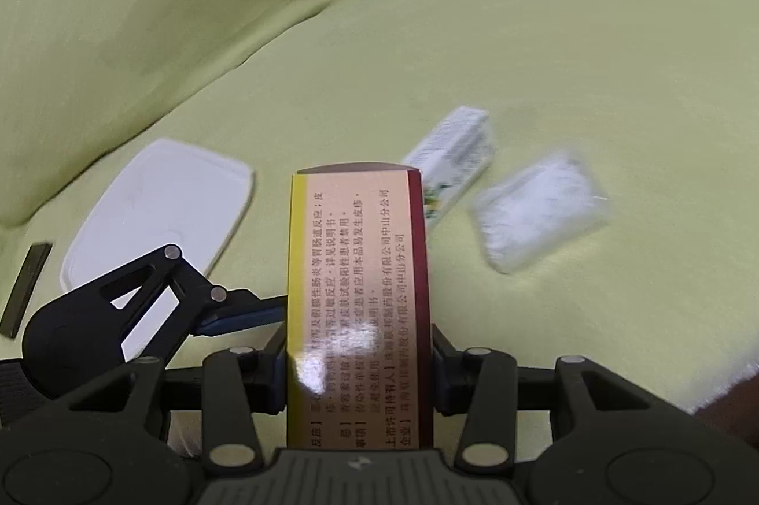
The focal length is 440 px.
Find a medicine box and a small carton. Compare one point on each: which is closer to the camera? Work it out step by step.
Medicine box: pixel (360, 296), depth ≈ 11.3 cm
Small carton: pixel (454, 158), depth ≈ 31.1 cm
Compare the depths: 11.3 < 31.1
Answer: medicine box
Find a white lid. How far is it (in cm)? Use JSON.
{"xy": [166, 211], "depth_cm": 43.7}
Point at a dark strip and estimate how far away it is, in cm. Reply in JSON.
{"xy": [27, 290], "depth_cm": 52.5}
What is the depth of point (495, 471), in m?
0.054
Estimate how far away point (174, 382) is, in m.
0.084
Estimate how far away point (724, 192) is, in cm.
23.0
